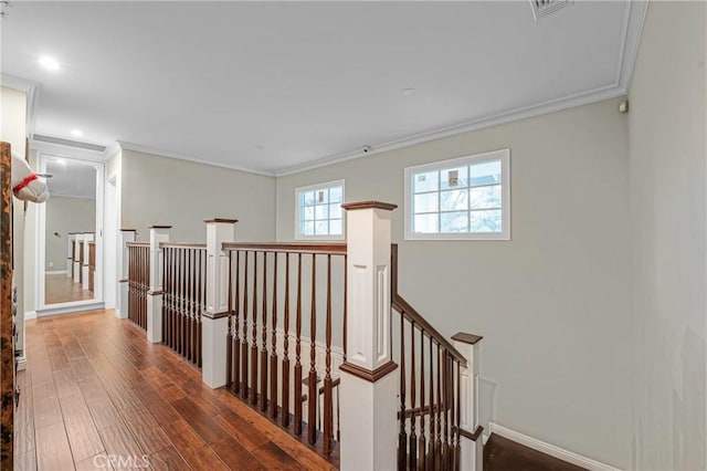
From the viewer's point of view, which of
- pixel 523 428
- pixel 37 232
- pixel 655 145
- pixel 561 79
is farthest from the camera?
pixel 37 232

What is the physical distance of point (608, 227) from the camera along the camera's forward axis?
2.62m

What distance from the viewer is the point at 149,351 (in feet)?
8.95

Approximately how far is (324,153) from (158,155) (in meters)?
2.42

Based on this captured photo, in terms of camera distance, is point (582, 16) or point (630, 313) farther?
point (630, 313)

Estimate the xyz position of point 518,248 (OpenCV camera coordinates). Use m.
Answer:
(1.66, 0.13, 3.10)

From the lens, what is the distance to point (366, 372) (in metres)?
1.26

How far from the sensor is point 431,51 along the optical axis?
7.09 feet

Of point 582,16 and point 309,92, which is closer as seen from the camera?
point 582,16

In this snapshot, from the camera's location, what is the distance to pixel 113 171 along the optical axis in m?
4.44

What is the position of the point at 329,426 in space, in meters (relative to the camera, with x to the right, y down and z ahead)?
(-0.12, 0.93, 1.51)

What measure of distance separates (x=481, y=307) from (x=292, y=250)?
98.3 inches

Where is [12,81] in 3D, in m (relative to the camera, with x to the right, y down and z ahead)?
(-2.77, -1.25, 2.51)

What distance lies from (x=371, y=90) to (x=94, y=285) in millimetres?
4981

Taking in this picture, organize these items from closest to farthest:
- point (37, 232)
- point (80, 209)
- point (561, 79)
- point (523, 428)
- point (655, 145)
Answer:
point (655, 145) < point (561, 79) < point (523, 428) < point (37, 232) < point (80, 209)

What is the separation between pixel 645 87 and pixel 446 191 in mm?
2007

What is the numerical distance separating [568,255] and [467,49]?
2.00 meters

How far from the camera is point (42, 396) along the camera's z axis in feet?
6.41

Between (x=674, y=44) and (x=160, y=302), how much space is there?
3.86 m

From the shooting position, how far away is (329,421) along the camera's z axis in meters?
1.51

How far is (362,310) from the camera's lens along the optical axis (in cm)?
130

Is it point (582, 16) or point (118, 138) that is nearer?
point (582, 16)

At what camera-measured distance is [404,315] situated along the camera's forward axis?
1505 millimetres
